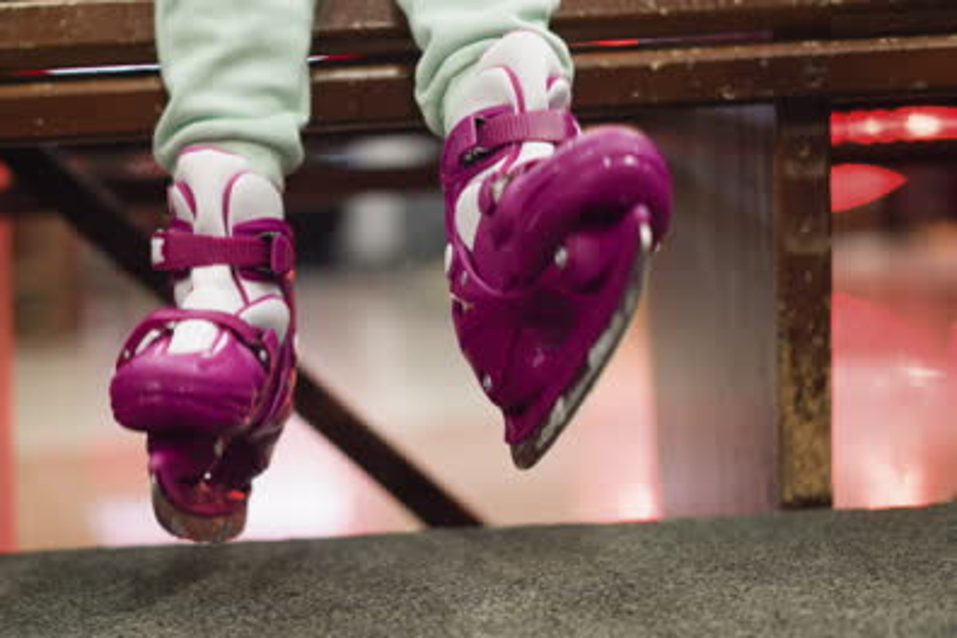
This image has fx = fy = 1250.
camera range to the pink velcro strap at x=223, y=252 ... 78.9 cm
